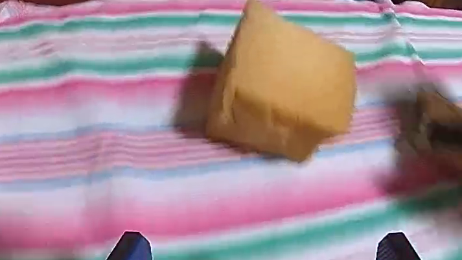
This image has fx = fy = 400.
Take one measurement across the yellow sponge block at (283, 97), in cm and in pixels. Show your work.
Physical size ≈ 7.6 cm
Edge pixels: (268, 153), (303, 28)
Size in pixels = sqrt((303 - 268)^2 + (153 - 28)^2) = 130 px
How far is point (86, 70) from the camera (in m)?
0.241
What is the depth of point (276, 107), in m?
0.200
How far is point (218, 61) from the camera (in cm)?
27.7
